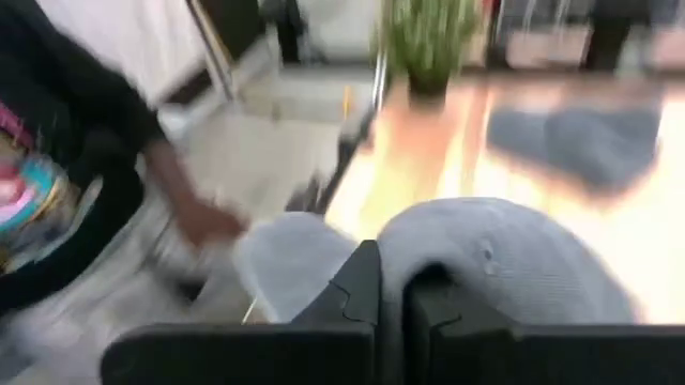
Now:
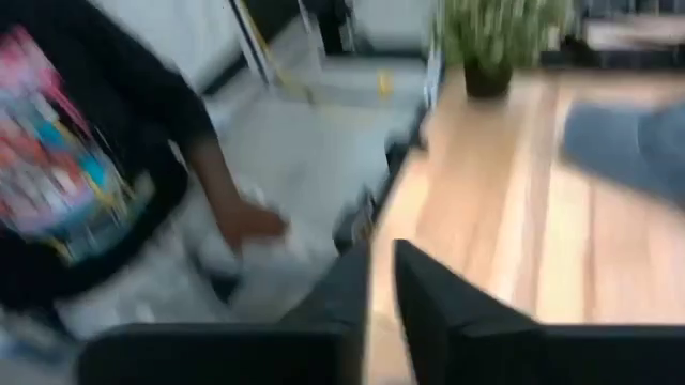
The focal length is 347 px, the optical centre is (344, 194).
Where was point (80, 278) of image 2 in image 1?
[32, 282]
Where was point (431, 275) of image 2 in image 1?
on the gripper
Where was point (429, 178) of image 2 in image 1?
[374, 168]
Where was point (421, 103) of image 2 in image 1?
[369, 107]
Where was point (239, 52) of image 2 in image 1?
[203, 68]
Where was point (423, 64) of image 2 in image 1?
[371, 72]
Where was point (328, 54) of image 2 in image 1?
[284, 63]
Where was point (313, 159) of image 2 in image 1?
[276, 170]
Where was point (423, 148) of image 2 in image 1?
[369, 142]
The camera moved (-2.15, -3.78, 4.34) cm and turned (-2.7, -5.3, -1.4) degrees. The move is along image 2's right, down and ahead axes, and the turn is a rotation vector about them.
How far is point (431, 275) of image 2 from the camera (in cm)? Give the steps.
Same point in image 1: it moves with the camera, so can't triangulate
Estimated depth: about 7.8 cm
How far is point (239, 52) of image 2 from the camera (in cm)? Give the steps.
Same point in image 1: (203, 68)
Lens distortion: small
Corrected for the turn = (203, 68) rotated by (2.7, 5.3, 1.4) degrees = (240, 51)
Disparity in x = 240 - 239 = 1 px, too small to triangulate
Estimated depth: about 247.5 cm
